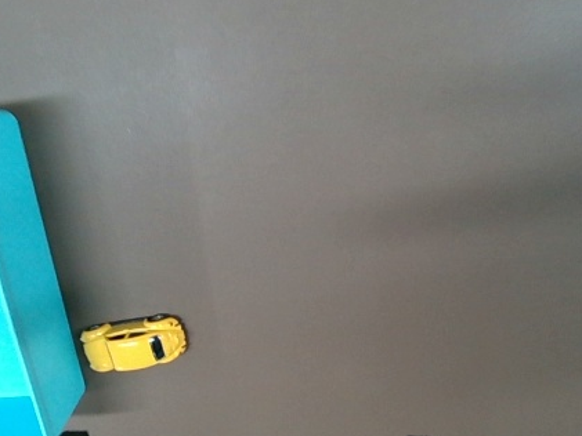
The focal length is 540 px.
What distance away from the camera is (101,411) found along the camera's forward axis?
57.0 centimetres

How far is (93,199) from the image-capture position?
20.07 inches

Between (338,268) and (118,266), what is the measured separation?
0.216 metres

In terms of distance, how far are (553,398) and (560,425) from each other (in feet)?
0.112

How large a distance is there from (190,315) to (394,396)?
0.737 ft

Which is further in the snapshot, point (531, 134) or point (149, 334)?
point (149, 334)

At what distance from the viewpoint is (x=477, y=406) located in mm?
532

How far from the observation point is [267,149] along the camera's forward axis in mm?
485

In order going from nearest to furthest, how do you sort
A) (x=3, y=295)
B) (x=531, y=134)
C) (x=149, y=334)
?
(x=3, y=295), (x=531, y=134), (x=149, y=334)

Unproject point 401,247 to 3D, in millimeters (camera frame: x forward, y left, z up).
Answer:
(498, -102, -28)

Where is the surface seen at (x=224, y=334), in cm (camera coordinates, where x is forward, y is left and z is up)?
(53.5, 6.7, -11.9)

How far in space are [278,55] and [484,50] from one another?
17.0 cm

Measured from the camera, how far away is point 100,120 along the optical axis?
49.0 centimetres

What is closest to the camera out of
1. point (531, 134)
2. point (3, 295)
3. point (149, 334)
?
point (3, 295)

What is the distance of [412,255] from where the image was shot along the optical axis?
0.499 m

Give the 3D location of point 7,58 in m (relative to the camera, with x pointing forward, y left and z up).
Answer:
(0.482, 0.252, 0.141)

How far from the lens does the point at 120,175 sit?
1.647ft

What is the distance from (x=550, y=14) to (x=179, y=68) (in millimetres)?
308

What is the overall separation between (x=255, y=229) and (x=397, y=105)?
16.8cm

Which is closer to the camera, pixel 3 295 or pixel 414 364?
pixel 3 295

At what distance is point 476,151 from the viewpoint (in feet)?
1.549

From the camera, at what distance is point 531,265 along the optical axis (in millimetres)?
493
